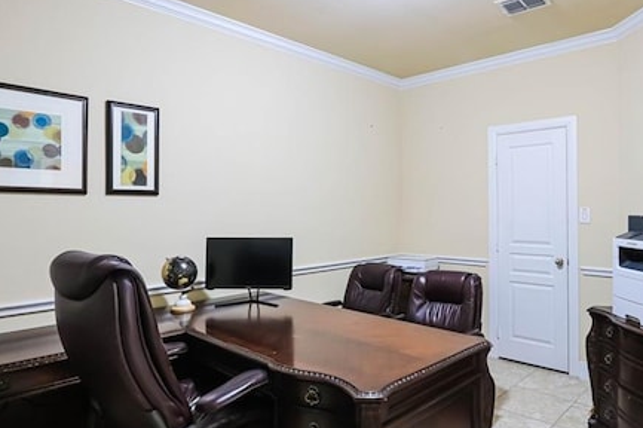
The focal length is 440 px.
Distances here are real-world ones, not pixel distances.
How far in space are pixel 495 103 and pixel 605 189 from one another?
121cm

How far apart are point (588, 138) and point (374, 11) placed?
1.93 meters

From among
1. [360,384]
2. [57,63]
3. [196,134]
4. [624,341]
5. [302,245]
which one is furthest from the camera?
[302,245]

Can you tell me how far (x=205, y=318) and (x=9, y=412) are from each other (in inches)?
38.2

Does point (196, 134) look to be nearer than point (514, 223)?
Yes

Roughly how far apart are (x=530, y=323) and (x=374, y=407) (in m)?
2.72

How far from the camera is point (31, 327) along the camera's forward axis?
2.49 meters

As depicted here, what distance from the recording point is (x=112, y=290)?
57.8 inches

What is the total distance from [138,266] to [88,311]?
1363 millimetres

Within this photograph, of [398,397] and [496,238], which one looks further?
[496,238]

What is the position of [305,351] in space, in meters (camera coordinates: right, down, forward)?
(-0.06, 0.58, 1.89)

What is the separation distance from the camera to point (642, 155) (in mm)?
2823

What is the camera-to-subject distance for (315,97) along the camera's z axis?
3.80m

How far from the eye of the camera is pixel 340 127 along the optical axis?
3993 millimetres

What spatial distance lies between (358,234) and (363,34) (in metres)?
1.74

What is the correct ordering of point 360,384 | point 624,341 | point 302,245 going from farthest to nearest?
point 302,245 → point 624,341 → point 360,384

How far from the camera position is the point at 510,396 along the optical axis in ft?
10.1

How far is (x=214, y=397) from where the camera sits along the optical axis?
163 centimetres

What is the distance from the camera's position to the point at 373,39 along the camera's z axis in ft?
11.3

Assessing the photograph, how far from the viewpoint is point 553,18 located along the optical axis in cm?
292

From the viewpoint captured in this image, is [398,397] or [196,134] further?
[196,134]

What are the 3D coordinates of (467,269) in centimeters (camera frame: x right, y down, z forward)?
(138, 53, 402)

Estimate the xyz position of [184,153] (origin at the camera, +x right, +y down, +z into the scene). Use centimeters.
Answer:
(-88, -40, 306)
